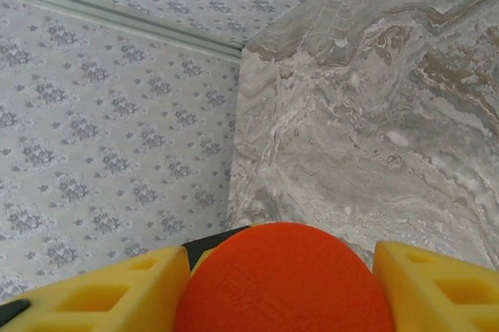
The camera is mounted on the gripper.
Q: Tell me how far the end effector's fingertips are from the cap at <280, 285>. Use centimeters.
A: 1.2cm
